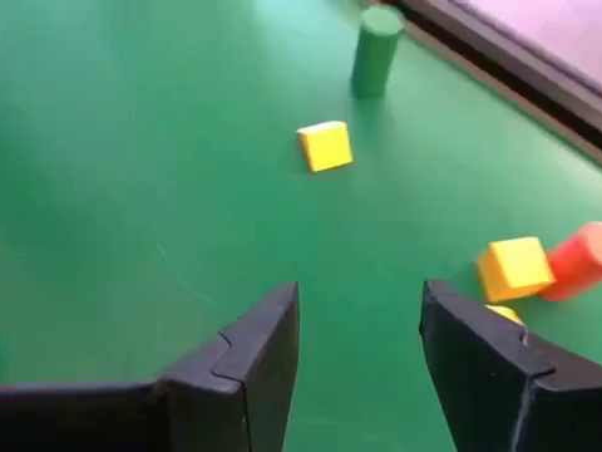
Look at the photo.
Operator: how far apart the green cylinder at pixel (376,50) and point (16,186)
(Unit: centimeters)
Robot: 26.6 cm
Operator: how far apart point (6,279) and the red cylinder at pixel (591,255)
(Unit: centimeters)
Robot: 33.6 cm
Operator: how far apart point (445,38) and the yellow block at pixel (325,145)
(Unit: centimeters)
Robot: 17.1 cm
